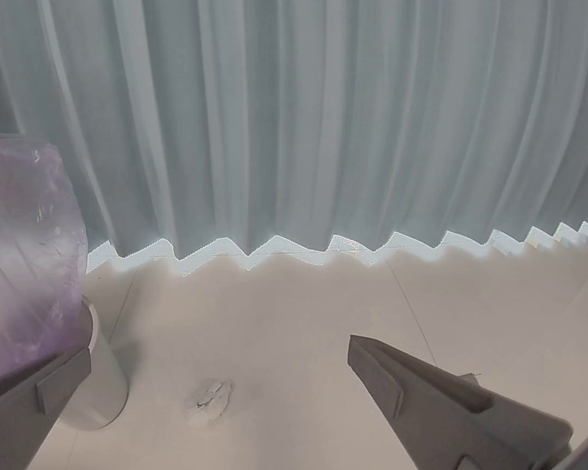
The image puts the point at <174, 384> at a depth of 21.3 in.
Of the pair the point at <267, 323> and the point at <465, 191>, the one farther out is the point at <465, 191>.
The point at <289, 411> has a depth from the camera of 21.0 in.
